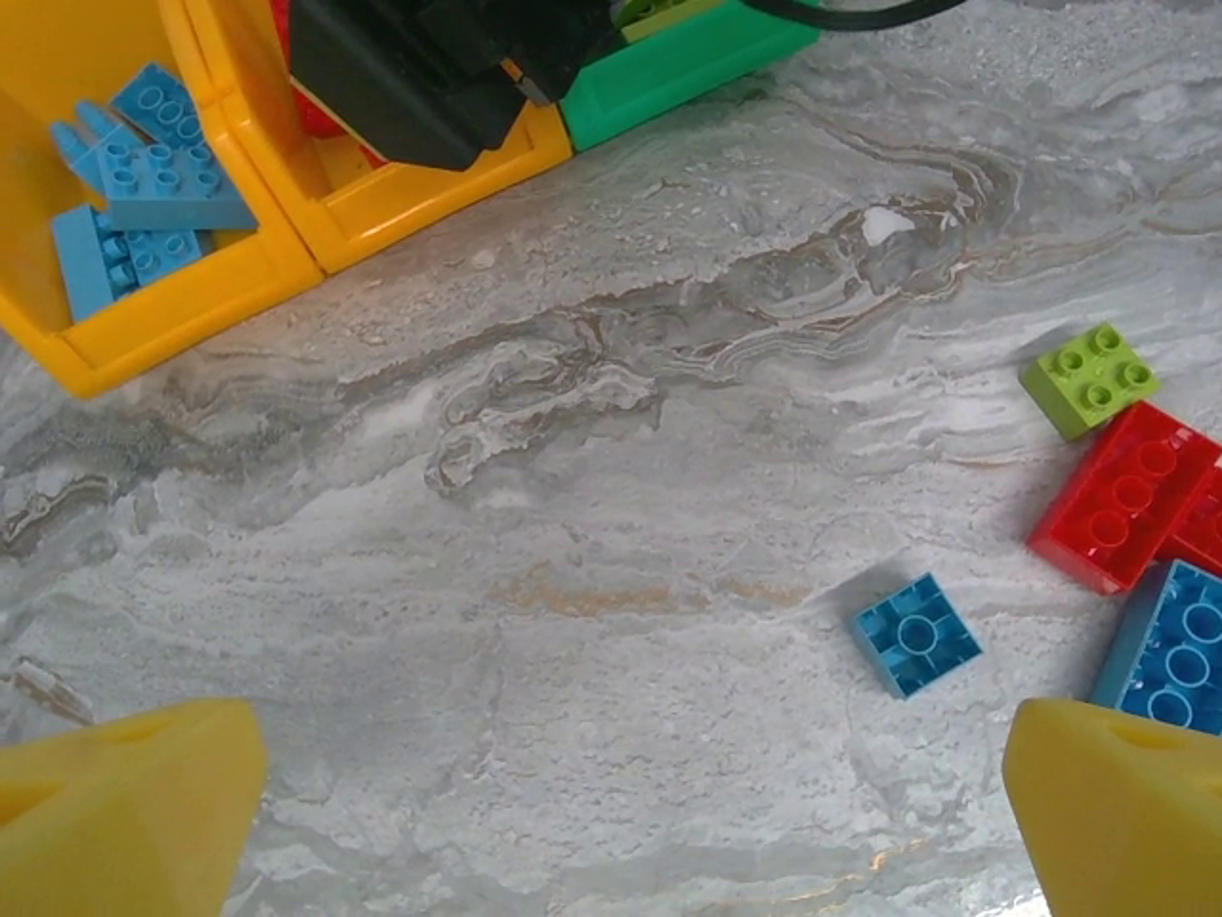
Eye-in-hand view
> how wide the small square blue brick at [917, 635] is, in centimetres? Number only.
3.3
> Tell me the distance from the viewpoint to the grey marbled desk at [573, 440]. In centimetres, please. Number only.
31.6
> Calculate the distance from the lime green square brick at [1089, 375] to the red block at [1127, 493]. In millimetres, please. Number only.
46
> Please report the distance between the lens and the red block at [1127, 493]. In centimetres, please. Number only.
26.4
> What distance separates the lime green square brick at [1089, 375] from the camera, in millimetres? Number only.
278
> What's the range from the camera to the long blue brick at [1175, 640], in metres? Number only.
0.248
